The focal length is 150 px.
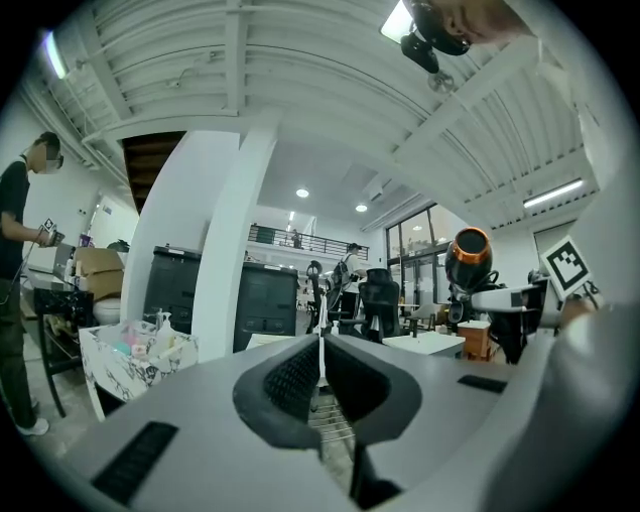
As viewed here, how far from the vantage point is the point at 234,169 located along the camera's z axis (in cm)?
97.9

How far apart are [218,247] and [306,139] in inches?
58.88

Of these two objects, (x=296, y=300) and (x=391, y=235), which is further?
(x=391, y=235)

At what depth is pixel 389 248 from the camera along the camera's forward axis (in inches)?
294.31

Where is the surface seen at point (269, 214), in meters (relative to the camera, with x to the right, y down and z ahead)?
(-2.582, -2.153, 7.436)

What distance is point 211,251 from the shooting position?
2.702 feet

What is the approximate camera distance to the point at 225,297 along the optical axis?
79.9 cm

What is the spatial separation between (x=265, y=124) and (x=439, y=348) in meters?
2.55

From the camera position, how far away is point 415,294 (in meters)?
5.54

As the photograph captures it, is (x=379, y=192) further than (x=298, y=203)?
No

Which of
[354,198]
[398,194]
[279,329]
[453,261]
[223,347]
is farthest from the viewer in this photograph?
[354,198]

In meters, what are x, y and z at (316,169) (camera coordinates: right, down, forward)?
(-0.118, -3.329, 5.404)

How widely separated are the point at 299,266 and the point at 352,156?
18.376 feet

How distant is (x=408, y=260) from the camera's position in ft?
20.55

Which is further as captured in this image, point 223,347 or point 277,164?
point 277,164

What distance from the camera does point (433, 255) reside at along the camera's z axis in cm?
520.7

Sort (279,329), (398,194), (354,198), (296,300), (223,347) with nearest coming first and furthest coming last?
1. (223,347)
2. (279,329)
3. (296,300)
4. (398,194)
5. (354,198)

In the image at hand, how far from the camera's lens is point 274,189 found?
21.830 ft

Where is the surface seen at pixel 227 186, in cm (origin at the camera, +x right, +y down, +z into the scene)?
(-66.2, -49.6, 93.6)

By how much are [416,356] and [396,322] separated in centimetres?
172.6

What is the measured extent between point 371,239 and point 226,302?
26.427 feet

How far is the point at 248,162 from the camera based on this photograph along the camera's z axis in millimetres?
1026

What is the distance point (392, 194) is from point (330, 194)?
9.495 ft
